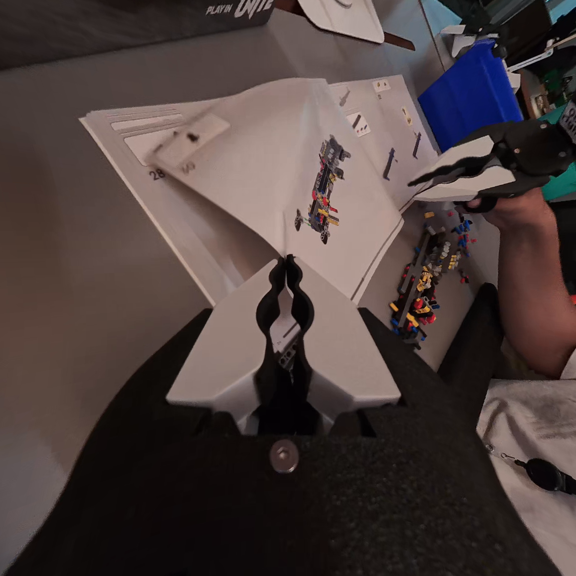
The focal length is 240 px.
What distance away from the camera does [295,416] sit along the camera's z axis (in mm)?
193

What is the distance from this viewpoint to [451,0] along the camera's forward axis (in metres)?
3.624

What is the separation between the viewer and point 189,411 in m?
0.062

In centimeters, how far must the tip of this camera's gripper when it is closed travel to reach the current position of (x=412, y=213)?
32.2

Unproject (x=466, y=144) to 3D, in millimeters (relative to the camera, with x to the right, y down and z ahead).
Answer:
(213, -171, 289)

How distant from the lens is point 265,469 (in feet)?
0.156

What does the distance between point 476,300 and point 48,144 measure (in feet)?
1.975

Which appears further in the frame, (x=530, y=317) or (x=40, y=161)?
(x=530, y=317)

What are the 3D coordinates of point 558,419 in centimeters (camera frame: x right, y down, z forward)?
(38.4, 18.7, 34.4)

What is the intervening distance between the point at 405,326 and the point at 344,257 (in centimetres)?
13.7

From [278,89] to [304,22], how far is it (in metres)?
0.156

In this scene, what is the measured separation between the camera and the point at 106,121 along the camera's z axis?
0.157 meters

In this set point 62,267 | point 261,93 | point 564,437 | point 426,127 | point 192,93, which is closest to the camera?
point 62,267

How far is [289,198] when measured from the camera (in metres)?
0.181

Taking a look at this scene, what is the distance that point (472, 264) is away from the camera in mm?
497

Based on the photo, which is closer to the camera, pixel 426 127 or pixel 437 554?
pixel 437 554

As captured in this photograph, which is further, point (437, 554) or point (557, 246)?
point (557, 246)

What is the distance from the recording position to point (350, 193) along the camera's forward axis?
27.3 cm

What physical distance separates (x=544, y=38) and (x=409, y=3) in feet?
14.480

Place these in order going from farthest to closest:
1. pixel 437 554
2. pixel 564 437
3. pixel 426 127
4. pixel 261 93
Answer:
pixel 426 127
pixel 564 437
pixel 261 93
pixel 437 554

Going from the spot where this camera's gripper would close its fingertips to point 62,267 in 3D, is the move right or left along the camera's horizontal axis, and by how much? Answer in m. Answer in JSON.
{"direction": "left", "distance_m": 0.125}

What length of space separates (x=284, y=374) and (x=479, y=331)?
0.388 metres

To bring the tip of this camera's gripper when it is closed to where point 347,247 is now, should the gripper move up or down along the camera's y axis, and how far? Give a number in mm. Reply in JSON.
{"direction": "up", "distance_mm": 27}

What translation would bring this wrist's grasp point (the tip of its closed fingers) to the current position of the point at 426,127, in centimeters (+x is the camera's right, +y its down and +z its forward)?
(27.3, -30.2, 32.5)

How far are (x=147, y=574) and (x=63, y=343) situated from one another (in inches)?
5.35

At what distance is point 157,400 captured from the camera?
0.209ft

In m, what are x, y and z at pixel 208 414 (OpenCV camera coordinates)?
(-0.020, 0.032, 0.061)
